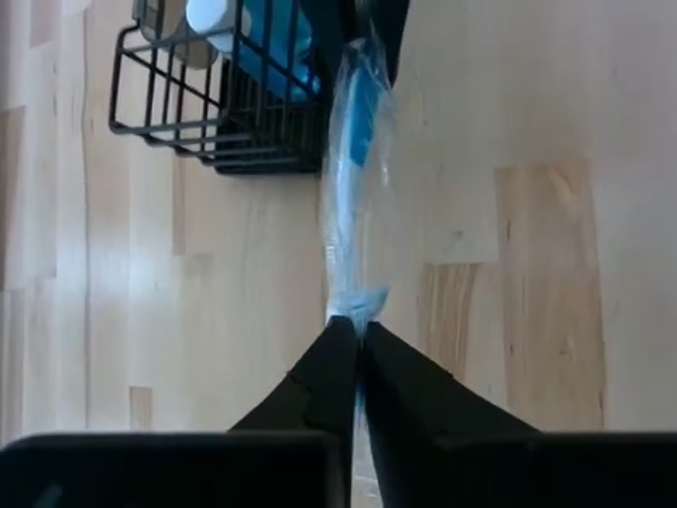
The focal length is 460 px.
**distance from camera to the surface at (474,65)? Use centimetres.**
About 30.2 cm from the camera.

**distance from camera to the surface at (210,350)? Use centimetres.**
About 34.6 cm from the camera.

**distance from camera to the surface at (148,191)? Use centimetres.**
About 37.7 cm from the camera.

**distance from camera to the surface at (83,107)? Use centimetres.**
About 41.4 cm from the camera.

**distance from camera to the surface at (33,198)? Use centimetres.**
About 42.2 cm from the camera.

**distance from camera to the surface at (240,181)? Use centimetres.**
About 35.0 cm from the camera.

